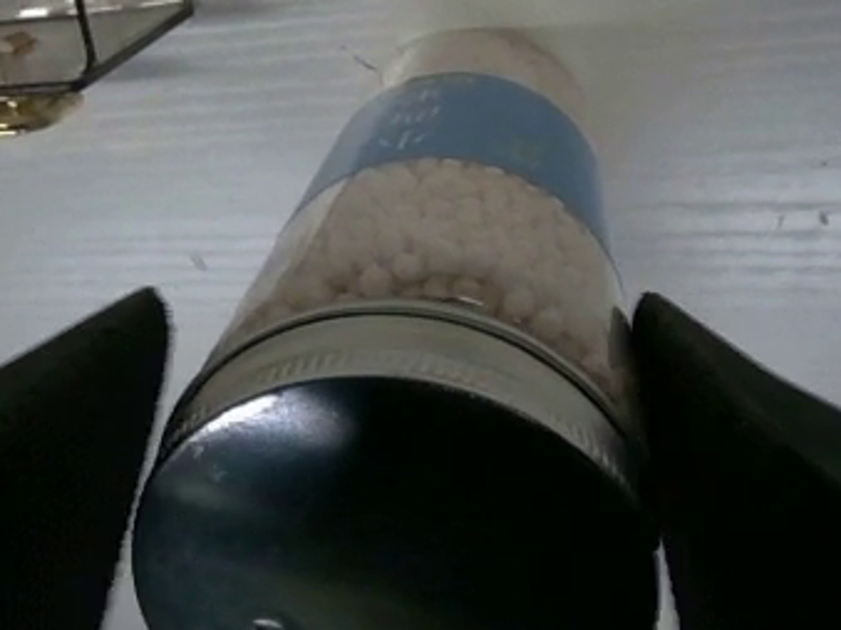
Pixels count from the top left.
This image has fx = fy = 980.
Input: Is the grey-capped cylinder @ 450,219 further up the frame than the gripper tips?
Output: Yes.
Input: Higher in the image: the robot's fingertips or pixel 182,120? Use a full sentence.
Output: In the image, pixel 182,120 appears higher than the robot's fingertips.
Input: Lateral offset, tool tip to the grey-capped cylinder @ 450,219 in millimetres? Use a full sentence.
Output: Lining my fingers up with the grey-capped cylinder @ 450,219 takes a sideways move of 8 millimetres right.
